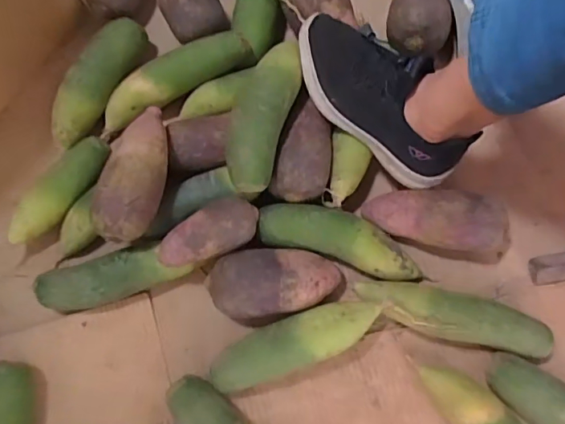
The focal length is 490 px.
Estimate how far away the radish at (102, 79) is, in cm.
63.0
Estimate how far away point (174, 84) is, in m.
0.598
